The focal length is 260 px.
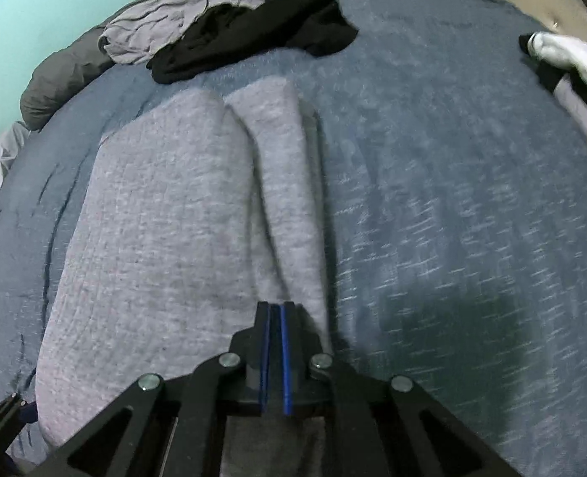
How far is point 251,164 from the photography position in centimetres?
15.1

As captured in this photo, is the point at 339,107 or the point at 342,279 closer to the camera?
the point at 342,279

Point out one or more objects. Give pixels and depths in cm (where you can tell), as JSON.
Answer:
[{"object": "turquoise wall", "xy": [24, 10]}, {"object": "grey garment", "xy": [159, 225], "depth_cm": 13.8}]

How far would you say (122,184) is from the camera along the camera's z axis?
16.8 cm

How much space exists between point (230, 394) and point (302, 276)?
71 millimetres

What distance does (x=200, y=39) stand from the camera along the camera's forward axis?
1.032 ft

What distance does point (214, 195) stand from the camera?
0.445 feet

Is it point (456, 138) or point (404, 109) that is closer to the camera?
point (456, 138)

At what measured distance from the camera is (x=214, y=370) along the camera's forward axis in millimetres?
67

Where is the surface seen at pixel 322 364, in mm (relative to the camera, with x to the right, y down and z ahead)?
(10, 39, 72)

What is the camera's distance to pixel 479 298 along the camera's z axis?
10.5 centimetres

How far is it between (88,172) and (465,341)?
442mm

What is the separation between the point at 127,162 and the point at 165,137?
46mm

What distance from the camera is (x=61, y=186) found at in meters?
0.289

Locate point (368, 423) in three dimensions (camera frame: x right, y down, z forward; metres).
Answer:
(0.019, 0.044, 0.049)

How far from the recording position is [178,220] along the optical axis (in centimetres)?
13.6

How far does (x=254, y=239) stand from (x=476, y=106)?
217 millimetres

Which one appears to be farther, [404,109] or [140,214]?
[404,109]
